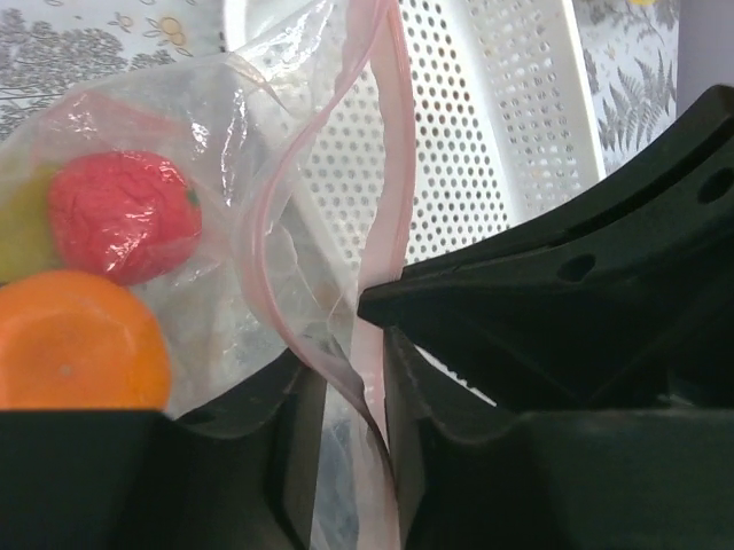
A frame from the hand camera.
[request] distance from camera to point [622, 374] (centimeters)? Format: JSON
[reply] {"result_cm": 12.2}
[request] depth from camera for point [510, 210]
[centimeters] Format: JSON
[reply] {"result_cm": 43.7}
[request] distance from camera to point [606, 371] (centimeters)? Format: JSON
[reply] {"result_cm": 12.9}
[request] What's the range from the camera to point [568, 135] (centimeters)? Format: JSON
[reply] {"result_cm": 36.2}
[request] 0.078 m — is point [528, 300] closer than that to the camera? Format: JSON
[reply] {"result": false}
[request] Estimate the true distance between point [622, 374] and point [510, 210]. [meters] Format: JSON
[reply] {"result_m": 0.337}
